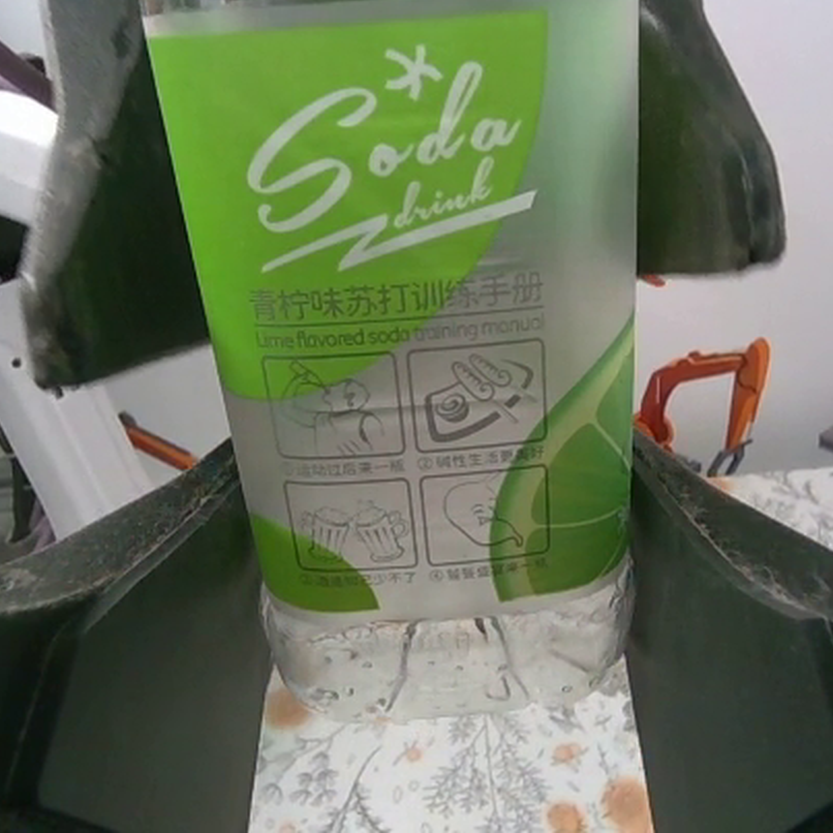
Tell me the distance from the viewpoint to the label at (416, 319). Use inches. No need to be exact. 4 inches
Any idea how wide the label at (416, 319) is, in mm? 50 millimetres
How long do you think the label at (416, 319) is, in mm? 74 millimetres
